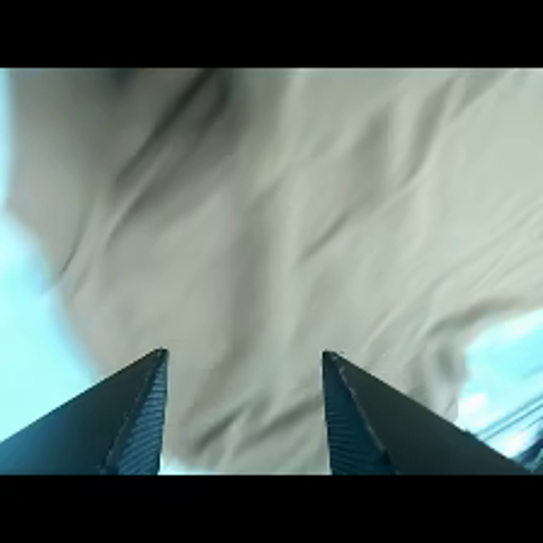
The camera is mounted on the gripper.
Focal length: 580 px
> Guess how far the spot at pixel (x=381, y=139) is from the lens. Answer in inches. Answer in JSON.
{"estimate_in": 10.4}
> Which object lies further away from the lens, the spot at pixel (x=515, y=294) or the spot at pixel (x=507, y=139)? Answer in JSON.
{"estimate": "spot at pixel (x=515, y=294)"}
> Order the spot at pixel (x=30, y=231) and the spot at pixel (x=488, y=258) by distance to the camera: which is closest? Answer in JSON.
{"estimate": "spot at pixel (x=30, y=231)"}
> Compute the depth of the spot at pixel (x=464, y=127) in camera coordinates. Answer in inches. Answer in JSON.
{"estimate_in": 11.6}
> Judging from the image, how far is the spot at pixel (x=488, y=258) from the spot at pixel (x=507, y=139) (inches)? Answer in JSON.
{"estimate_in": 3.5}
> So how far away from us is the spot at pixel (x=47, y=117) in this picture (inches)? Answer in JSON.
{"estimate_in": 6.8}
> How much distance lies between the spot at pixel (x=381, y=139) and the spot at pixel (x=30, y=231), point to point (inches)? Answer in JSON.
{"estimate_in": 6.2}
